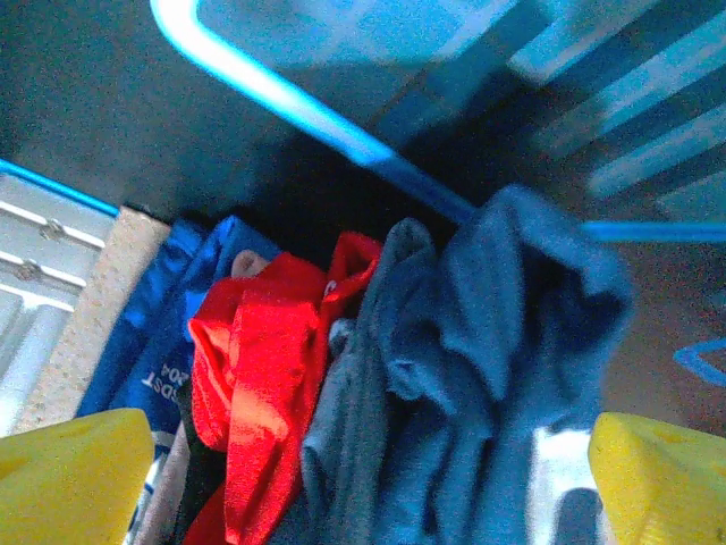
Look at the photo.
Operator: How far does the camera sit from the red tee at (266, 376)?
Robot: 6.7 inches
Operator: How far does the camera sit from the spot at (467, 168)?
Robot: 9.2 inches
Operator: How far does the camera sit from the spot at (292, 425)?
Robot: 6.6 inches
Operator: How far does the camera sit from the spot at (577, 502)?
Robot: 6.4 inches
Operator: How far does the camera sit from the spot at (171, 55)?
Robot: 7.5 inches
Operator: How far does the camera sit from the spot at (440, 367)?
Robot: 5.8 inches
